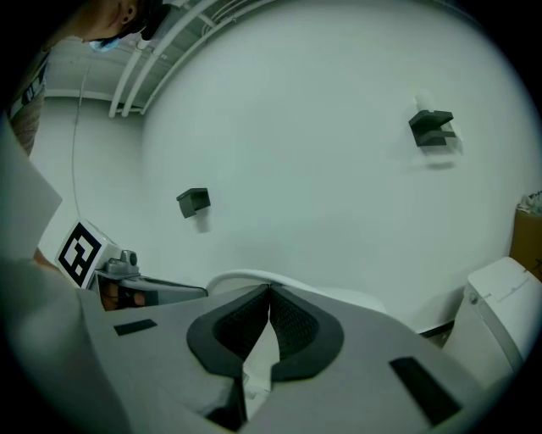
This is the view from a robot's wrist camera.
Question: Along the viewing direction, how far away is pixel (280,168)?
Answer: 49.7 cm, roughly.

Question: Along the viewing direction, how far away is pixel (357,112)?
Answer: 33.8 cm, roughly.

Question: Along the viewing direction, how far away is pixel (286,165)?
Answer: 48.5 cm, roughly.

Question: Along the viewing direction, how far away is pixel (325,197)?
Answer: 44.5 cm, roughly.

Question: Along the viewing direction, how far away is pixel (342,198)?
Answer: 42.1 cm, roughly.

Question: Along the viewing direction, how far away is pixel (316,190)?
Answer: 45.5 cm, roughly.

